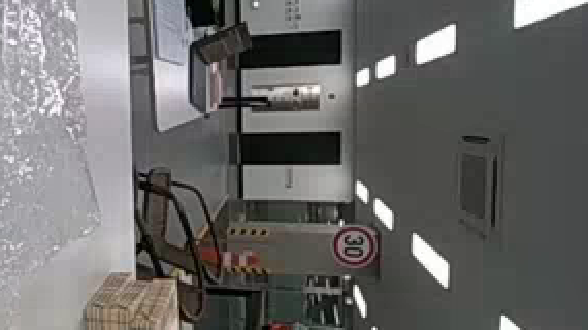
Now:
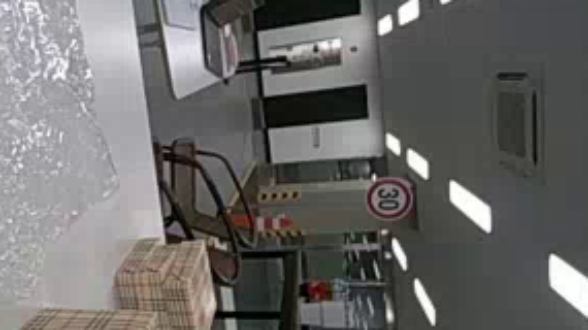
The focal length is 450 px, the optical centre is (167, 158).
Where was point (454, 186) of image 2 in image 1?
[417, 239]
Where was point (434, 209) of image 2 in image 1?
[396, 259]
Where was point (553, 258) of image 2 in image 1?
[504, 320]
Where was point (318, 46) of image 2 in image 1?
[298, 90]
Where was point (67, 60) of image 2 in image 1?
[63, 97]
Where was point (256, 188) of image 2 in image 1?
[226, 223]
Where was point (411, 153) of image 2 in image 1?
[378, 203]
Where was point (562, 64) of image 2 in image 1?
[521, 134]
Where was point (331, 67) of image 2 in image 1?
[308, 111]
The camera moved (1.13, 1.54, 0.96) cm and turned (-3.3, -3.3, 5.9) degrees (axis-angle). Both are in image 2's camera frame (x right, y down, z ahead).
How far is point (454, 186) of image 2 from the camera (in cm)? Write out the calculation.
Match in image 1: (417, 239)
Lens distortion: small
Corrected for the turn = (417, 239) rotated by (3.3, 3.3, -5.9) degrees = (456, 187)
Parallax in x = 456 - 454 = 2 px, too small to triangulate
Depth ≈ 525.0 cm
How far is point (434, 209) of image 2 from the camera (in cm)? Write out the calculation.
Match in image 1: (396, 259)
Lens distortion: small
Corrected for the turn = (396, 259) rotated by (3.3, 3.3, -5.9) degrees = (435, 209)
Parallax in x = 435 - 434 = 1 px, too small to triangulate
Depth ≈ 620.4 cm
